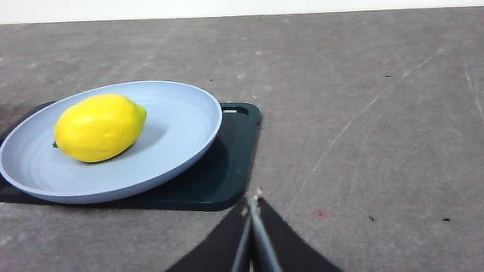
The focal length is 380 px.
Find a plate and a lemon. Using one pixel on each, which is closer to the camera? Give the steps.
Plate: pixel (183, 119), depth ≈ 39.9 cm
Lemon: pixel (103, 125), depth ≈ 32.6 cm
Comparison: 32.6 < 39.9
Closer: lemon
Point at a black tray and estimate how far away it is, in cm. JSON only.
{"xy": [214, 184], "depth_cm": 31.9}
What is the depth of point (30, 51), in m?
0.646
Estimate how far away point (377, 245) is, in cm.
26.3
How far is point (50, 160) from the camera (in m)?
0.358
